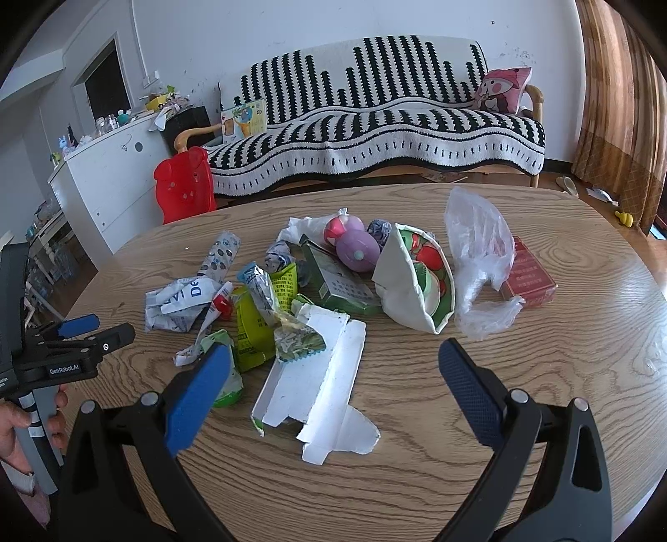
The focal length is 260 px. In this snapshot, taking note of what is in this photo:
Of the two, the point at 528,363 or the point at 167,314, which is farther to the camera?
the point at 167,314

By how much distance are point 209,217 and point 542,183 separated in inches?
75.00

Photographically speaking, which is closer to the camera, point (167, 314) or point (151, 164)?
point (167, 314)

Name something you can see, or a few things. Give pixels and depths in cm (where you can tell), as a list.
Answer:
- red box (530,274): 19.5 cm
- yellow-green snack bag (250,334): 19.7 cm
- flattened white carton (321,388): 15.8 cm
- white cabinet (113,174)
- folded paper bowl (417,279): 18.9 cm
- black-and-white striped sofa (375,120): 82.0 cm

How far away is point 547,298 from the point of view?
0.593 ft

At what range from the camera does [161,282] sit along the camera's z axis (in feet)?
1.163

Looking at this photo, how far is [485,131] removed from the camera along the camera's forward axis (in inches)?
28.13

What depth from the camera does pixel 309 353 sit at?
0.154 meters

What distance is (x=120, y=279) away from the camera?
1.326 feet

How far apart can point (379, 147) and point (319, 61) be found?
2.616 ft

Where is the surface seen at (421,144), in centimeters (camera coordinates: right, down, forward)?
(30.4, -45.4, 78.3)

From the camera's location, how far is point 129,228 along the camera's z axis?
42.79 inches

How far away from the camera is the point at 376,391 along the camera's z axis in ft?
0.587

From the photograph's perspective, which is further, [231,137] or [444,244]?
[231,137]

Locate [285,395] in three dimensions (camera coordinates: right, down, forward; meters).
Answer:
(-0.033, 0.080, 0.153)

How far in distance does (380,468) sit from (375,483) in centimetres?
1.2

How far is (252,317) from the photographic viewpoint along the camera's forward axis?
7.75 inches

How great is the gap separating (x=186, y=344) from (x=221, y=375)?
0.198 m
